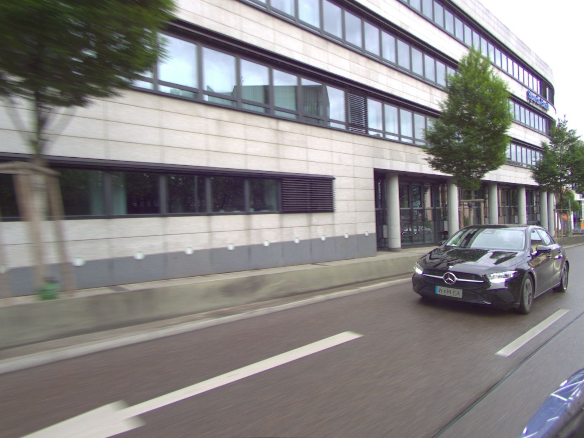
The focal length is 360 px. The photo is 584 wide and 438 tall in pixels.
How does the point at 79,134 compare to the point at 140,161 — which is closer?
the point at 79,134

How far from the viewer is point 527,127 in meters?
33.7

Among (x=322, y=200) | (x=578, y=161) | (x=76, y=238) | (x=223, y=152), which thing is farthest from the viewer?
(x=578, y=161)

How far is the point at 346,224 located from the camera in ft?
52.1

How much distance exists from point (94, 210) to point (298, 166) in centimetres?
728

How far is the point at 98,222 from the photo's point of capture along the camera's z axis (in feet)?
29.5

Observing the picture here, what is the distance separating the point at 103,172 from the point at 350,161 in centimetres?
1037

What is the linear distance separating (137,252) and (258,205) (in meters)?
4.70

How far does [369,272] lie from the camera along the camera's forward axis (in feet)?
27.9

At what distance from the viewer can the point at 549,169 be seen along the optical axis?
2508cm

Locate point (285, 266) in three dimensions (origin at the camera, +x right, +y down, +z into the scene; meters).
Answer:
(-0.24, 1.64, 13.02)

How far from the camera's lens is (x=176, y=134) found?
34.5ft

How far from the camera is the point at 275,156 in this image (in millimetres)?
13152

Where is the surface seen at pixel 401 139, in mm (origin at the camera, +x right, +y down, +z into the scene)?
(5589, -3934, 18878)

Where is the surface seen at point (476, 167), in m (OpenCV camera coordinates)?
(7.05, -1.91, 14.35)

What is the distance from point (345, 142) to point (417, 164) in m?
6.20

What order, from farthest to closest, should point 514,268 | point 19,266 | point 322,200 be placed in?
point 322,200 → point 19,266 → point 514,268

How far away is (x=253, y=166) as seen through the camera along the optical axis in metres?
12.5

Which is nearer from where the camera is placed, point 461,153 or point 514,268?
point 514,268

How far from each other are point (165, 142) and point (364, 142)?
9.65m

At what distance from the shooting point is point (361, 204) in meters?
16.6

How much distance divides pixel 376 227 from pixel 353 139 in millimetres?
4117

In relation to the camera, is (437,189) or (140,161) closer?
(140,161)
